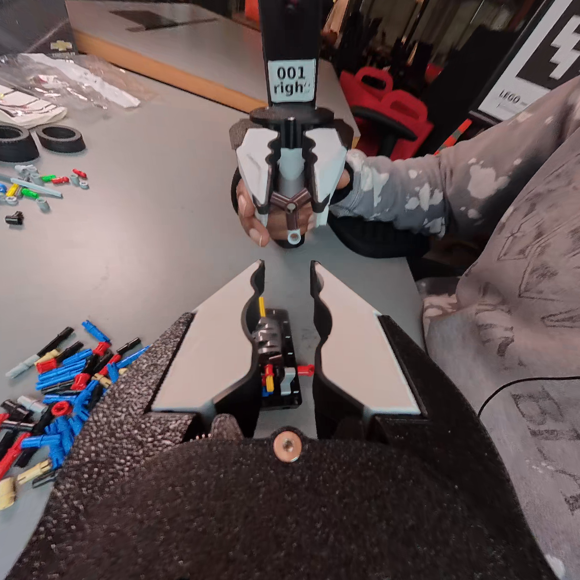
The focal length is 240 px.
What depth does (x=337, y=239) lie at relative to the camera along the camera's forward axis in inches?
13.83

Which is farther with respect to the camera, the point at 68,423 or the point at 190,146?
the point at 190,146

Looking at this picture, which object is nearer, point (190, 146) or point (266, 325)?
point (266, 325)

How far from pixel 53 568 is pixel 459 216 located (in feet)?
1.449

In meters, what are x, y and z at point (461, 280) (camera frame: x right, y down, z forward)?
(0.207, -0.012, 0.294)

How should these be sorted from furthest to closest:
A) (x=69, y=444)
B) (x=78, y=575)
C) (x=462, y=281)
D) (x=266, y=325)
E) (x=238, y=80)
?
(x=238, y=80) > (x=462, y=281) > (x=266, y=325) > (x=69, y=444) > (x=78, y=575)

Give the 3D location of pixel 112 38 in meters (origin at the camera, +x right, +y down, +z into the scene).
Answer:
(-0.366, -0.520, 0.503)

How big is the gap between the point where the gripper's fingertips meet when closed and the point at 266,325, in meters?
0.068

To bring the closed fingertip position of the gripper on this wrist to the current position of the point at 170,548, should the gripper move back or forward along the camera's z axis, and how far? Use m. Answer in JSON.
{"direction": "back", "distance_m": 0.114}

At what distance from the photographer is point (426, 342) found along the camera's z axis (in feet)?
0.871

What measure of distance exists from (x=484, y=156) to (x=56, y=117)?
1.843 feet

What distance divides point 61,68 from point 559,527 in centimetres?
75.8

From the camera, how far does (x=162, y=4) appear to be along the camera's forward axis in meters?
0.940

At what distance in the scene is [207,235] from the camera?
0.280 m

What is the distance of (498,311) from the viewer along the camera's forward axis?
8.56 inches

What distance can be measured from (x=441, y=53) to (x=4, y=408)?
6530 mm

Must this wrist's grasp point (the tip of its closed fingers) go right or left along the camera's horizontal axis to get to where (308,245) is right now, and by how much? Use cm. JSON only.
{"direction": "right", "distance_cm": 2.4}

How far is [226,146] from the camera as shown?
1.414ft

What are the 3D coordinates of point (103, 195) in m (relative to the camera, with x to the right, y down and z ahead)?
(-0.208, -0.106, 0.272)

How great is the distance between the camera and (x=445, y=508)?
0.043 metres

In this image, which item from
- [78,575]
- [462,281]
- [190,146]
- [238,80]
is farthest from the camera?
[238,80]

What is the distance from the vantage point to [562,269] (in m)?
0.178

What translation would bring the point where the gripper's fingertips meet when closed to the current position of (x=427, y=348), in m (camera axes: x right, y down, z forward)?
(0.149, 0.078, 0.111)

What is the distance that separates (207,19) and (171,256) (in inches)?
53.71

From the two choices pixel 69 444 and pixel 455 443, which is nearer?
pixel 455 443

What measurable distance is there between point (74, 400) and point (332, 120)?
0.271 m

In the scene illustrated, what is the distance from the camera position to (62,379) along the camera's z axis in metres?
0.155
